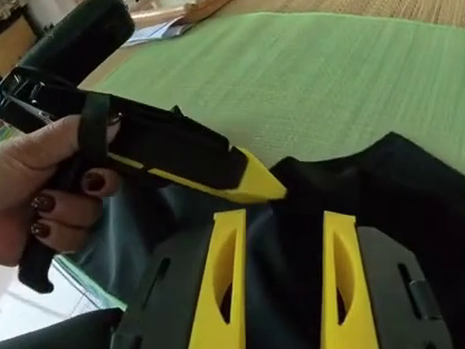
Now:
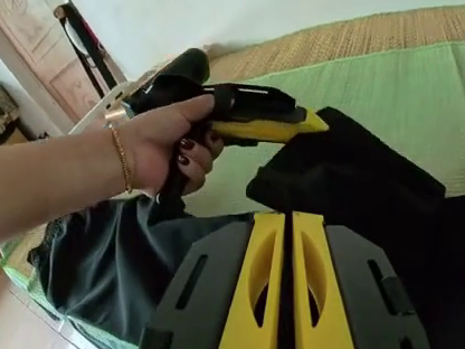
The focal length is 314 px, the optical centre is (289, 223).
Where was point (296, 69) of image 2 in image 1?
[352, 17]
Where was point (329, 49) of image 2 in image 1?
[392, 5]
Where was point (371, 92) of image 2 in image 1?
[438, 70]
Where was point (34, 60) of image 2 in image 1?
out of view
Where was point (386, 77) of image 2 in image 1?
[455, 59]
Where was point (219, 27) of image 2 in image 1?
out of view
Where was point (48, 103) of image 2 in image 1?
out of view
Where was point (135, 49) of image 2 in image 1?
out of view
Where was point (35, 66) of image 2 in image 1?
out of view
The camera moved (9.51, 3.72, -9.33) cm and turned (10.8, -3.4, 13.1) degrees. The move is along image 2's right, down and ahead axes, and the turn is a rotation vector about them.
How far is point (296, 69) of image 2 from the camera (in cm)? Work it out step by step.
In image 1: (352, 17)
Lens distortion: too large to triangulate
Depth by eye ≈ 103.3 cm
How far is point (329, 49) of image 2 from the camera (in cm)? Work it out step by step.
In image 1: (392, 5)
Lens distortion: too large to triangulate
Depth by eye ≈ 105.2 cm
